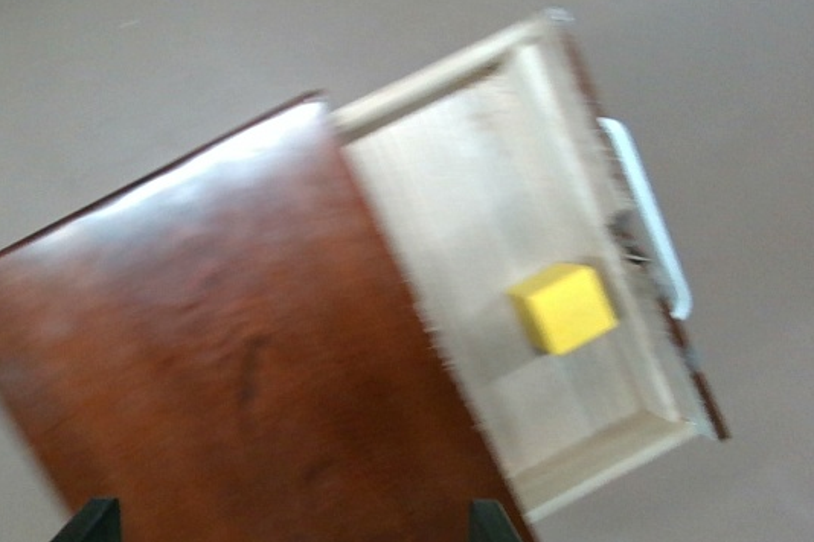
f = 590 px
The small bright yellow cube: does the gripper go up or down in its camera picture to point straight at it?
Go up to aim at the small bright yellow cube.
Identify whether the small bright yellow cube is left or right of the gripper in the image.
Confirmed: right.
